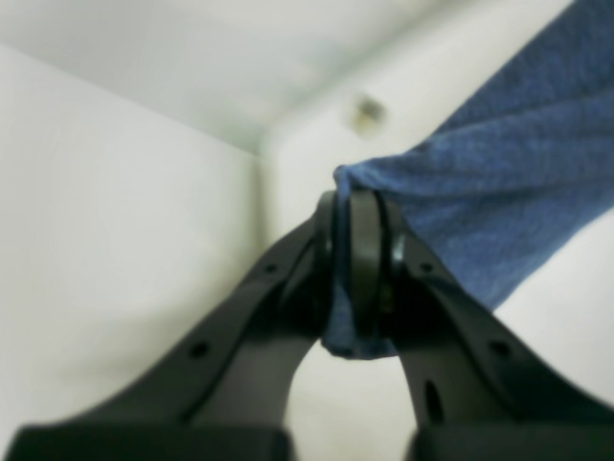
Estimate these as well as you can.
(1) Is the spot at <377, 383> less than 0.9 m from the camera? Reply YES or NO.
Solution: YES
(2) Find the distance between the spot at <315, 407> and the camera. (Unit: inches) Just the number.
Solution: 19.8
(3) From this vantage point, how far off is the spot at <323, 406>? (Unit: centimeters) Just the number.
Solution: 49.2
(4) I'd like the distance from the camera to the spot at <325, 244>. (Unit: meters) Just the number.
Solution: 0.092
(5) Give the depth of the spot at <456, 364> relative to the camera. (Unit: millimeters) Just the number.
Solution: 61
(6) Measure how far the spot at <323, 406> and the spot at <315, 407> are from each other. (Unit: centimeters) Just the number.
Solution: 1.6
